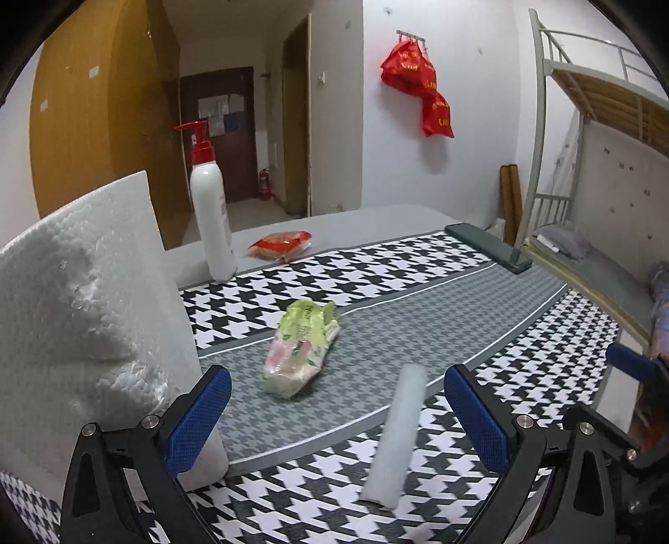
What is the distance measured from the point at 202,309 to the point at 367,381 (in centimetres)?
19.0

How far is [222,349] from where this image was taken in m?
0.21

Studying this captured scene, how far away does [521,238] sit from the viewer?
42.92 inches

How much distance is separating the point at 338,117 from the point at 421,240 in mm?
1305

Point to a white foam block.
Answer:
[84,318]

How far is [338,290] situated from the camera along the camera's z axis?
284mm

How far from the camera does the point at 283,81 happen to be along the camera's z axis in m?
1.91

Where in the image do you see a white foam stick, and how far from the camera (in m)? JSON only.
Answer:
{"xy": [395, 435], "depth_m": 0.138}

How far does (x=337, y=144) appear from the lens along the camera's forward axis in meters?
1.39

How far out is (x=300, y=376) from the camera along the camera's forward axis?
16.4 cm

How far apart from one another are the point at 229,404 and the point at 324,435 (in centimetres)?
7.4

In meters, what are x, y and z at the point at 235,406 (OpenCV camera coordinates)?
(-0.074, 0.084, 0.165)

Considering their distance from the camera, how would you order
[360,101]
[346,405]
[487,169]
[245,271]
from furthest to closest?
[487,169] > [360,101] > [245,271] > [346,405]

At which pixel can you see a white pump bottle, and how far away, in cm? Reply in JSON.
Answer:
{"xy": [211, 209], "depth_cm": 24.9}

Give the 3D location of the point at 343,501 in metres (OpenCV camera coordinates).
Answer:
(0.004, 0.121, 0.112)

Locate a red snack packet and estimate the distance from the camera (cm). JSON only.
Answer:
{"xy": [280, 244], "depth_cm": 33.3}

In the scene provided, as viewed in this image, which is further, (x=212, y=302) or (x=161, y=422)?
(x=212, y=302)

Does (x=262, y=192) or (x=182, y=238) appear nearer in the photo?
(x=182, y=238)

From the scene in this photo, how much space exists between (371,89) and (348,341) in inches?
51.58

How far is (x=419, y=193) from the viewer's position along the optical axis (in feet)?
4.74

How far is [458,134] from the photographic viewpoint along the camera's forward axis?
1310 mm
